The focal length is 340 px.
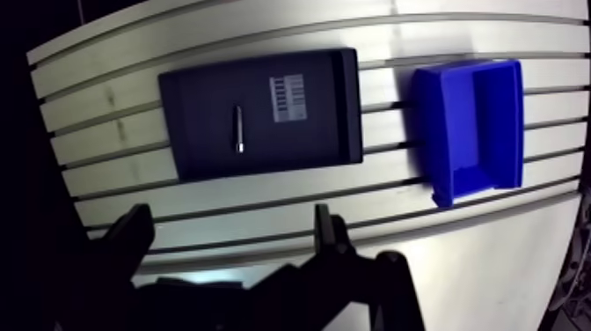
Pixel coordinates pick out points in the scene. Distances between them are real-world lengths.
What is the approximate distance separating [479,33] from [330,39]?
186 mm

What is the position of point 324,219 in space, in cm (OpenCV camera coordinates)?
(1.4, 2.0, 14.7)

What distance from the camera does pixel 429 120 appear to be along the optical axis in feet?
1.152

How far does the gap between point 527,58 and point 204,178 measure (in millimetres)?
440

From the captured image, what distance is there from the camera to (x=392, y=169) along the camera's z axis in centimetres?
40.2

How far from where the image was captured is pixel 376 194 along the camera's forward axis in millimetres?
415

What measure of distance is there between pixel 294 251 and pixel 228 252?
0.297 feet

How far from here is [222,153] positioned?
387mm

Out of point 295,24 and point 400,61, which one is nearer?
point 295,24

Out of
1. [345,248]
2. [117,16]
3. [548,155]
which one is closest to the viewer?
[345,248]

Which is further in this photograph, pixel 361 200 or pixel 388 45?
pixel 361 200

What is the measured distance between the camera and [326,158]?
38.8 centimetres

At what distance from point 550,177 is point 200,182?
0.513m

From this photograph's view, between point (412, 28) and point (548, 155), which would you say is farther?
point (548, 155)

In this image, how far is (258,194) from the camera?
41.3 cm

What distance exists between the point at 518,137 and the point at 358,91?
192mm

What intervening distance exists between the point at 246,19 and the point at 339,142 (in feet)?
0.563

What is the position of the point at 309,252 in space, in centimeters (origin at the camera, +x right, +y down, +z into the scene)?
(2.3, 10.4, 44.5)

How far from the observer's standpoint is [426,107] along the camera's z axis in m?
0.350

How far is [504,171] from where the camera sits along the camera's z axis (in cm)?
35.5

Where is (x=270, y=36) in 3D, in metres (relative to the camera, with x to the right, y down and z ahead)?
(-0.024, -0.151, 0.347)

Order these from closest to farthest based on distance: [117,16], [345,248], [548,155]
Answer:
[345,248], [117,16], [548,155]

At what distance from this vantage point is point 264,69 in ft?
1.148
